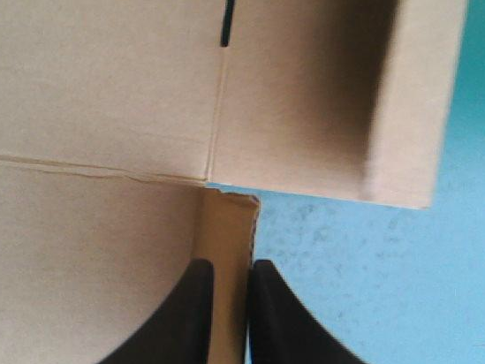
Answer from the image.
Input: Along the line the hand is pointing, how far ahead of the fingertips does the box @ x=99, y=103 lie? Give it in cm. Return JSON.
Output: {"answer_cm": 7.7}
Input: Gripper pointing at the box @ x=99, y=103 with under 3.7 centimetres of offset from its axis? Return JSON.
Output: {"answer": false}
